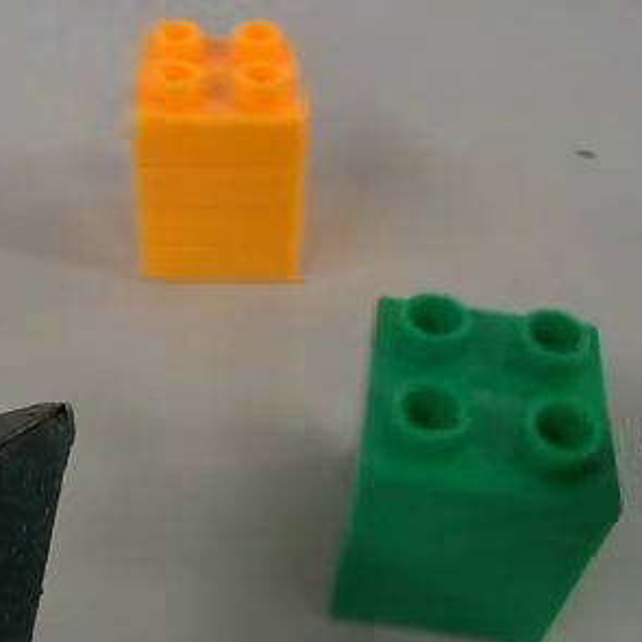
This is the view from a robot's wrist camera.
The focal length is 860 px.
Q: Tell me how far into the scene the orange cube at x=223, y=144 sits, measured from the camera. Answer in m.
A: That's 0.159 meters.
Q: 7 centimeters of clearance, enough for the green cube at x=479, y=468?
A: yes
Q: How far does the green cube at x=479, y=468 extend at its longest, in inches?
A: It measures roughly 1.8 inches.
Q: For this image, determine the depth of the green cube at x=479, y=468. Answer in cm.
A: 10.4 centimeters, roughly.
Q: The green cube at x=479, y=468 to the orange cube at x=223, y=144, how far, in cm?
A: ~8.6 centimeters
